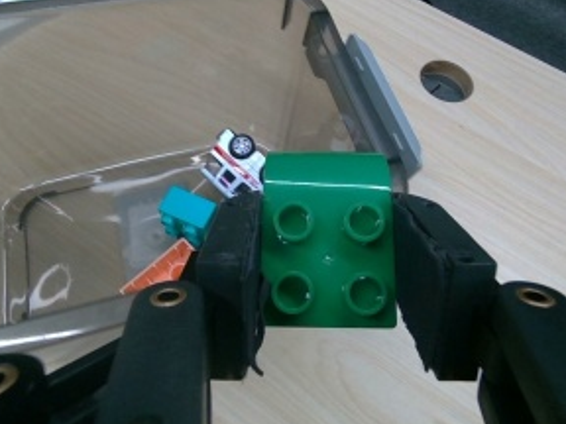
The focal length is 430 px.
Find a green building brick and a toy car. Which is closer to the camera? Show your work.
Green building brick: pixel (327, 244), depth ~ 10.2 cm
Toy car: pixel (236, 159), depth ~ 27.4 cm
Compare the depths: 10.2 < 27.4
Closer to the camera: green building brick
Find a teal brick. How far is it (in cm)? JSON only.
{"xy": [187, 211], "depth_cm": 26.6}
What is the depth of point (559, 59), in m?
1.343
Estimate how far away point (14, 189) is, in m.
0.299
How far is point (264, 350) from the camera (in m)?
0.266
